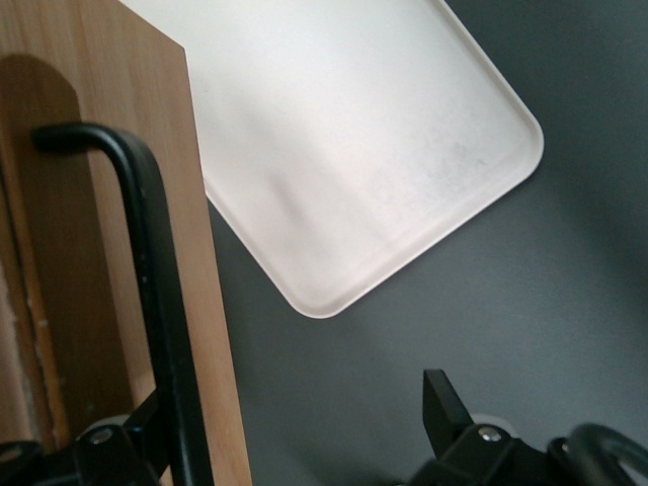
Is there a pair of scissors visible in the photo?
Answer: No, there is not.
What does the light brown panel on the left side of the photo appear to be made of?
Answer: The panel appears to be made of wood or a wood-like material.
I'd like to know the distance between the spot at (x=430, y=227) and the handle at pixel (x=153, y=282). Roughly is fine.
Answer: Approx. 286 mm
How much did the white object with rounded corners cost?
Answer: The price of the white object cannot be determined from the photo.
